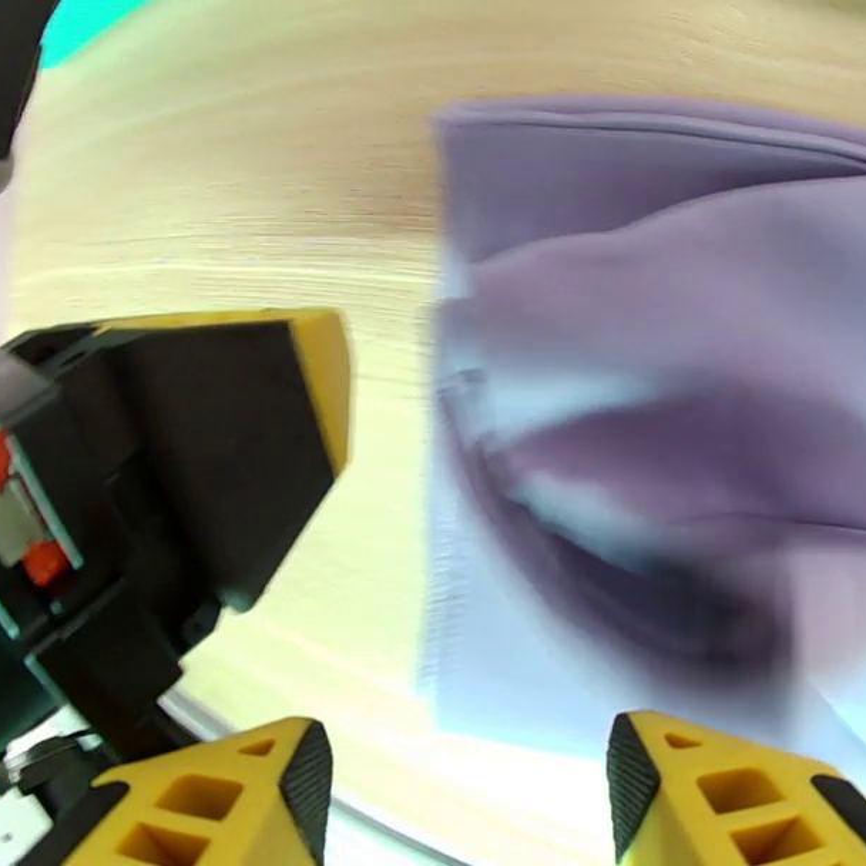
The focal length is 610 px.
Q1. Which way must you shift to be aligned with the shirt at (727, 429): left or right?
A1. right

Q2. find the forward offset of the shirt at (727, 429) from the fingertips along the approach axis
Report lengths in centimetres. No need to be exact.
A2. 9

